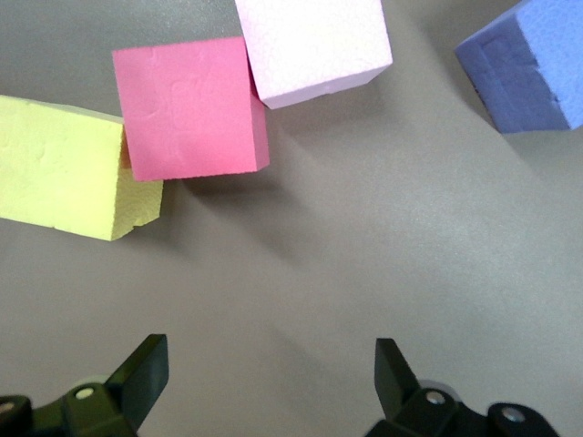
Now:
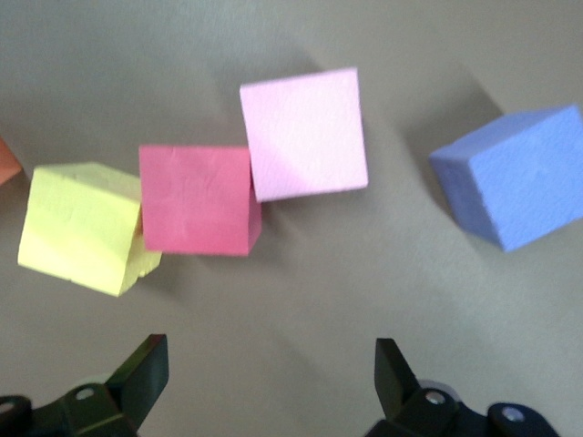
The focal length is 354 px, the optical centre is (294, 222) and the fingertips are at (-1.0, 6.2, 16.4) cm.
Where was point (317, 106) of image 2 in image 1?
out of view
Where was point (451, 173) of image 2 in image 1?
[487, 52]
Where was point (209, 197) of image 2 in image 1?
[203, 104]
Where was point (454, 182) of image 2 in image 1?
[491, 65]
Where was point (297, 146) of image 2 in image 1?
[301, 23]
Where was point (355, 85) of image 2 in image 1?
out of view
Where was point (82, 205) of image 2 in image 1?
[54, 135]
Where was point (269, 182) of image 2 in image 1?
[272, 73]
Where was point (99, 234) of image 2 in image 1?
[79, 168]
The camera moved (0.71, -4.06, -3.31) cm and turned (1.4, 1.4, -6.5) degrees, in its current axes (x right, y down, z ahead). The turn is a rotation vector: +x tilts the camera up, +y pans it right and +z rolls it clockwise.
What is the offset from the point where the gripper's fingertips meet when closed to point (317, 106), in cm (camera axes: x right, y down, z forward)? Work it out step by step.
Same point in image 1: out of view, so can't triangulate
Depth by eye ≈ 18.1 cm
Right of the camera = (x - centre x) × depth / focal length = (317 - 294) × 18.1 / 354 = 1.2 cm
Down from the camera = (y - centre y) × depth / focal length = (106 - 222) × 18.1 / 354 = -5.9 cm
Offset = (right, down, depth) - fingertips = (1.2, -5.9, 18.1) - (-1.0, 6.2, 16.4) = (2.2, -12.1, 1.7) cm
Between the fingers? no
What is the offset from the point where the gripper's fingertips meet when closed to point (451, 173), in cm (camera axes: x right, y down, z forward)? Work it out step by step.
Same point in image 1: (487, 52)
Lens distortion: small
With the camera's turn undone = (487, 52) rotated by (-1.4, -1.4, 6.5) degrees = (491, 86)
Disparity in y = 86 - 173 = -87 px
Pixels from centre = 86 - 222 = -136 px
Depth = (focal length × move down - pixels from centre × move ahead) / disparity = (354 × (-4.06) - (-136) × (-3.31)) / (-87) = (-1437.24 - 450.16) / (-87) = -1887.4 / (-87) = 21.7 cm
Right of the camera = (x - centre x) × depth / focal length = (451 - 294) × 21.7 / 354 = 9.6 cm
Down from the camera = (y - centre y) × depth / focal length = (173 - 222) × 21.7 / 354 = -3.0 cm
Offset = (right, down, depth) - fingertips = (9.6, -3.0, 21.7) - (-1.0, 6.2, 16.4) = (10.6, -9.2, 5.3) cm
Between the fingers? no
